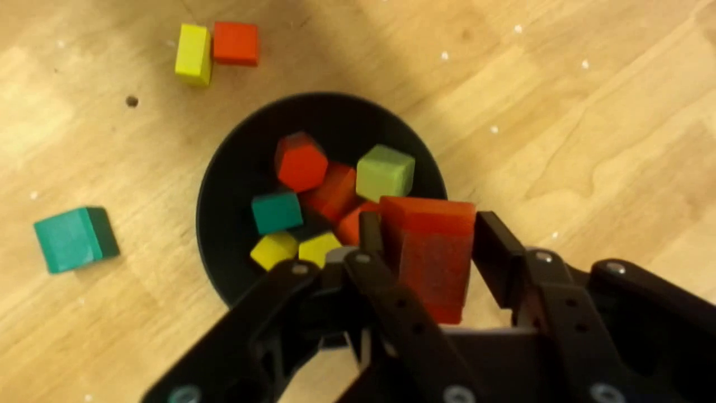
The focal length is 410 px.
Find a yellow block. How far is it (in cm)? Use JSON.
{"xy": [193, 52], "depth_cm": 30.6}
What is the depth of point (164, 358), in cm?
32.4
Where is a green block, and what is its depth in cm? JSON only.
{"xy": [67, 241], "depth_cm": 29.3}
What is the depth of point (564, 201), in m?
0.365
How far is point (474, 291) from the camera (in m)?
0.353
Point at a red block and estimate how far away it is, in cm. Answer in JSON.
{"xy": [436, 268], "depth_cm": 15.2}
